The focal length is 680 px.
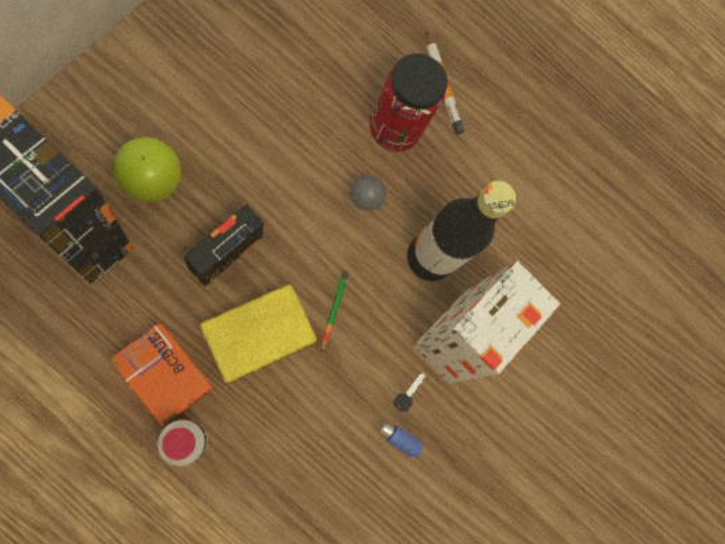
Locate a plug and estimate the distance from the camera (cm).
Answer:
(401,439), 75.2 cm

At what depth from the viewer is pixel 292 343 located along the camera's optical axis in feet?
2.454

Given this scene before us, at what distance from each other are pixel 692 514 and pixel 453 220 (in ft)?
1.591

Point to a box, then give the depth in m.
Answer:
(487, 325), 0.649 m

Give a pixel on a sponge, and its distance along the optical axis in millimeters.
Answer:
[257,334], 744 millimeters

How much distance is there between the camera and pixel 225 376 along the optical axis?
2.389 ft

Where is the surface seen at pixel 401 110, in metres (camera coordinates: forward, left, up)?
(0.742, -0.043, 0.177)

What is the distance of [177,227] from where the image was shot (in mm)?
782

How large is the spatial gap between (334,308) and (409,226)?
0.141 metres

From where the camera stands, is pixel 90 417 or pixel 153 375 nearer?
pixel 153 375

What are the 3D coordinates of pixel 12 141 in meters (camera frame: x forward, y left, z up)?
(0.565, 0.290, 0.108)

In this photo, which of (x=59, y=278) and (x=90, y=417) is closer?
(x=59, y=278)

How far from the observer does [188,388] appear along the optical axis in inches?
28.26

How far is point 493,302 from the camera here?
0.655 metres

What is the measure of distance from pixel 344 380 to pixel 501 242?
0.863ft

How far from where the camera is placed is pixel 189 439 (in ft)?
2.098

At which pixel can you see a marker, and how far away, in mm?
[449, 94], 865 mm

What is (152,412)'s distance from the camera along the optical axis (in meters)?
0.707

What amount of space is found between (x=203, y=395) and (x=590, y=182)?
1.825 ft

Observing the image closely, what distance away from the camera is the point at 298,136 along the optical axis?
0.832 meters

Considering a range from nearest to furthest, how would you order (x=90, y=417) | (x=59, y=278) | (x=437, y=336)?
(x=437, y=336) < (x=59, y=278) < (x=90, y=417)
